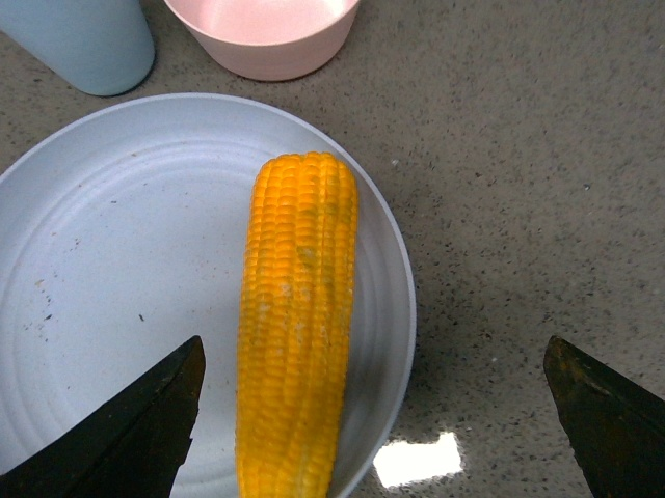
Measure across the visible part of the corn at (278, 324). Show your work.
True size ~ 4.6 cm
Endpoints: (239, 322), (348, 329)
Size in the image = sqrt((348 - 239)**2 + (329 - 322)**2) = 109 px
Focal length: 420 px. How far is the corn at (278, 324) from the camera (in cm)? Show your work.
Depth = focal length * true size / size in the image = 420 * 4.6 / 109 = 17.7 cm
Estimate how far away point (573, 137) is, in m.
0.243
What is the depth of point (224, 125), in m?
0.222
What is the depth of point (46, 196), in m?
0.216
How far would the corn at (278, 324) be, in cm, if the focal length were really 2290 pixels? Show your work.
Depth = focal length * true size / size in the image = 2290 * 4.6 / 109 = 96.6 cm
